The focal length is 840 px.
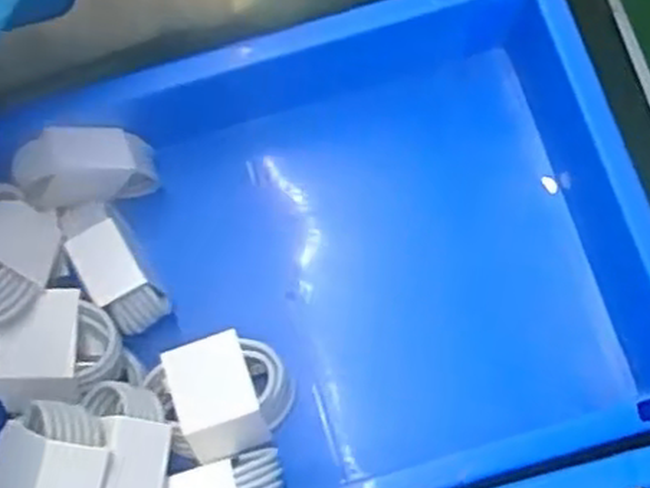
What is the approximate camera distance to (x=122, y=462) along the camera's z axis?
0.326 meters

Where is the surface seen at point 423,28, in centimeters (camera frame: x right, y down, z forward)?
(4.8, -10.4, 41.3)

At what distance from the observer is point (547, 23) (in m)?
0.384

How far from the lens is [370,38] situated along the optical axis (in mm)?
415

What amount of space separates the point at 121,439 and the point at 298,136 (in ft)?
0.568

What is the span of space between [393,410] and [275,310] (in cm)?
7.3

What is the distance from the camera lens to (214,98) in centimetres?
42.3

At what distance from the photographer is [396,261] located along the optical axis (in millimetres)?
408

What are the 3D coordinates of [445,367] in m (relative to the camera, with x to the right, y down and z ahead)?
(0.056, 0.058, 0.389)

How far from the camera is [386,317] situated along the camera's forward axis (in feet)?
1.315

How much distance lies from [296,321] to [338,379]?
0.112ft

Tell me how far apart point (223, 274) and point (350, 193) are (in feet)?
0.242

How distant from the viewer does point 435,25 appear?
41.3 cm

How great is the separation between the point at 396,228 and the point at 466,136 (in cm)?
5.7

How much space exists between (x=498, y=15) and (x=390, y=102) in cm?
6.5

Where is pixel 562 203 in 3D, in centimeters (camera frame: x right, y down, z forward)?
(11.5, -1.9, 40.5)

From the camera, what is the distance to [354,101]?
418 mm

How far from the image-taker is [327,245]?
411mm
